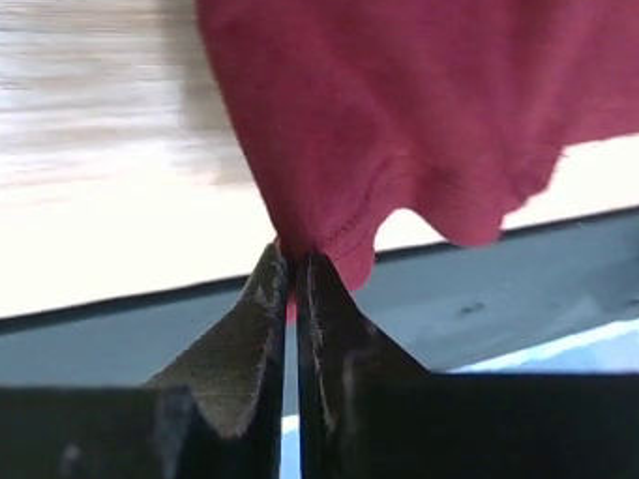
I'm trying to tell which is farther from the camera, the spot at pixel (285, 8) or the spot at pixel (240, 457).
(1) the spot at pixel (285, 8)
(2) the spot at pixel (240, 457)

1

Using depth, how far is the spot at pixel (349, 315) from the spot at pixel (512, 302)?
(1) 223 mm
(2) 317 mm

1

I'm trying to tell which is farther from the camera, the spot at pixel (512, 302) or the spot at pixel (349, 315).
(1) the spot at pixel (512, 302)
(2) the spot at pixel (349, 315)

1

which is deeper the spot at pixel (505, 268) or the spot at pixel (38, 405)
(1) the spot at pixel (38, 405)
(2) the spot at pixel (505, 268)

2

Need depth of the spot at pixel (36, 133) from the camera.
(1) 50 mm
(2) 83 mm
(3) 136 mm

3

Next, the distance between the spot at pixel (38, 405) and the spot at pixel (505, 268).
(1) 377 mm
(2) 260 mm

2

